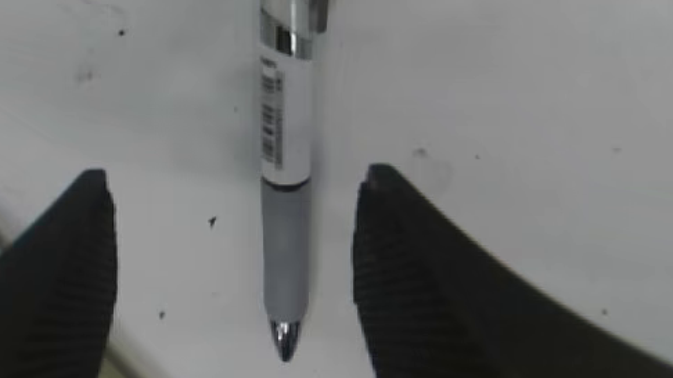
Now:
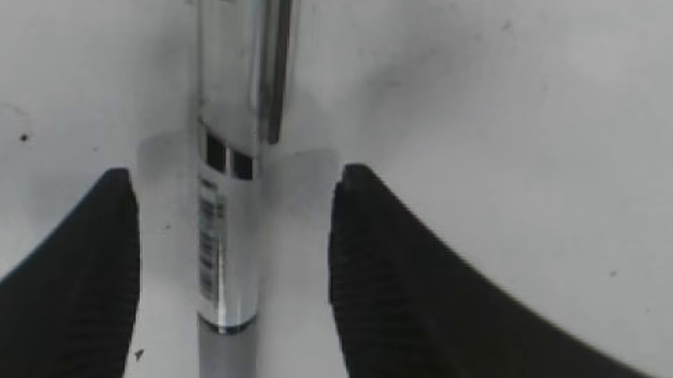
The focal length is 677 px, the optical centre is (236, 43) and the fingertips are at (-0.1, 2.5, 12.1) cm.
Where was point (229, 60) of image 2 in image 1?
out of view
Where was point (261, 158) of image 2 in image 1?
[311, 42]
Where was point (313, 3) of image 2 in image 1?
out of view
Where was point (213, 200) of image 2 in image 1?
[273, 75]
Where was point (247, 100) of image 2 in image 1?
out of view
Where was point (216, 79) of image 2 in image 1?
out of view
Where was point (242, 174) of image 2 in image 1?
[297, 53]
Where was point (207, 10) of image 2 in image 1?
out of view
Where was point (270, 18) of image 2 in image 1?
out of view
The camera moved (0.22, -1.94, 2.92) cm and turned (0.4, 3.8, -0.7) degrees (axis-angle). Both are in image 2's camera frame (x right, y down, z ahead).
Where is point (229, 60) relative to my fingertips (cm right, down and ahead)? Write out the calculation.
Match in image 1: out of view, so can't triangulate
Depth by eye ≈ 11.1 cm
Right of the camera = (x - centre x) · depth / focal length = (229 - 236) · 11.1 / 677 = -0.1 cm
Down from the camera = (y - centre y) · depth / focal length = (60 - 43) · 11.1 / 677 = 0.3 cm
From the fingertips = (right, down, depth) - fingertips = (-0.1, 0.3, 11.1) - (-0.1, 2.5, 12.1) = (0.0, -2.2, -1.0) cm
Between the fingers? no
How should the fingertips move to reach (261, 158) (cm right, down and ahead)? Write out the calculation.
Match in image 1: (311, 42)
Lens distortion: small
Without the rotation = (311, 42) rotated by (-0.4, -3.8, 0.7) degrees = (266, 47)
Parallax in y = 47 - 158 = -111 px
Pixels from centre = 47 - 43 = 4 px
Depth = (focal length · move down - pixels from centre · move ahead) / parallax = (677 · (-1.94) - 4 · 2.92) / (-111) = (-1313.38 - 11.68) / (-111) = -1325.06 / (-111) = 11.9 cm
Right of the camera = (x - centre x) · depth / focal length = (261 - 236) · 11.9 / 677 = 0.4 cm
Down from the camera = (y - centre y) · depth / focal length = (158 - 43) · 11.9 / 677 = 2.0 cm
From the fingertips = (right, down, depth) - fingertips = (0.4, 2.0, 11.9) - (-0.1, 2.5, 12.1) = (0.5, -0.5, -0.2) cm
Between the fingers? yes
